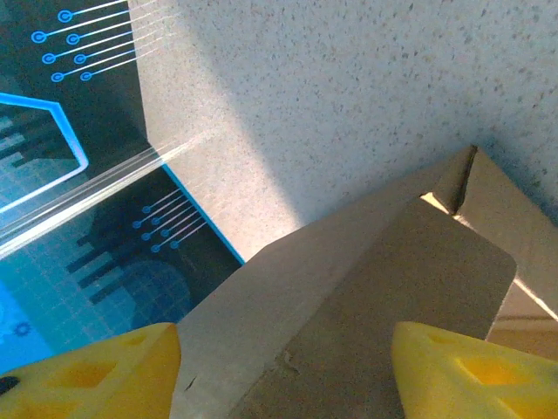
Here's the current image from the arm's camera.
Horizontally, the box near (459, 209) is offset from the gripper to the right.
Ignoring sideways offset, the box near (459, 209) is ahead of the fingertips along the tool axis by 78 millimetres.
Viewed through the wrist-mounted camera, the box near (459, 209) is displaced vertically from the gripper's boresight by 2 millimetres up.
